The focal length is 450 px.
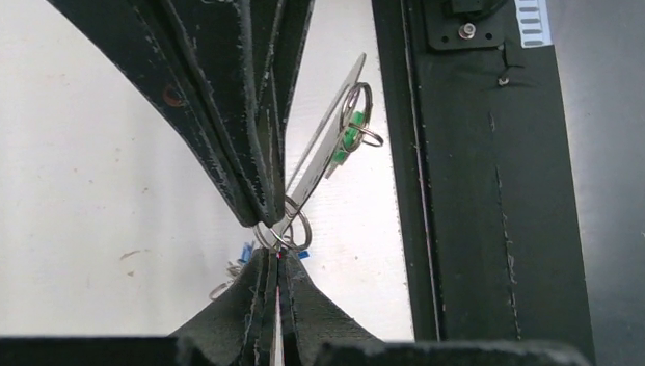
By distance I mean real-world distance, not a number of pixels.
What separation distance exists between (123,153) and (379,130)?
22.3 cm

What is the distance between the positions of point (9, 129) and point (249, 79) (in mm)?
364

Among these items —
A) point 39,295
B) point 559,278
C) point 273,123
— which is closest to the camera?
point 273,123

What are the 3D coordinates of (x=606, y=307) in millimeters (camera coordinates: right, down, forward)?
(246, 109, 407)

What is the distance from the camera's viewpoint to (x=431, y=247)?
1.323 ft

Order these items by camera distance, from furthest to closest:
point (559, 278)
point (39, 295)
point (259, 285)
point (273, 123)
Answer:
point (559, 278)
point (39, 295)
point (273, 123)
point (259, 285)

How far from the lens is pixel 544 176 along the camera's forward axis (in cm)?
41.6

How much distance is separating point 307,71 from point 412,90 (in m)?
0.10

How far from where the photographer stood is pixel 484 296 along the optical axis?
397mm

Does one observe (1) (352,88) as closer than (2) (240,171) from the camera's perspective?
No

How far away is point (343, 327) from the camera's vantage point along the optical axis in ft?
0.27

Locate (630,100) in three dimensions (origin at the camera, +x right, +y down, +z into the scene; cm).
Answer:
(27.9, -7.4, 43.5)

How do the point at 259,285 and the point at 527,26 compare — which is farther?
the point at 527,26

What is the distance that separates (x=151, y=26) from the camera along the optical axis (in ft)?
0.31

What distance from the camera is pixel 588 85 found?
432mm

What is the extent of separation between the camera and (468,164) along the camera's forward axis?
0.41 m

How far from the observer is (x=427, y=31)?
16.33 inches

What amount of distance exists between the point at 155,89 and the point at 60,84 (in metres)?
0.34

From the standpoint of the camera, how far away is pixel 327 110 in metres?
0.40

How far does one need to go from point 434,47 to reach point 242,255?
248 mm

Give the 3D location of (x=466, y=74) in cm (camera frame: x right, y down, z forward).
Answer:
(12.8, -9.7, 42.0)

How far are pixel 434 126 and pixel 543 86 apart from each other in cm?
10.7

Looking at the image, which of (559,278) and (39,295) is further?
(559,278)
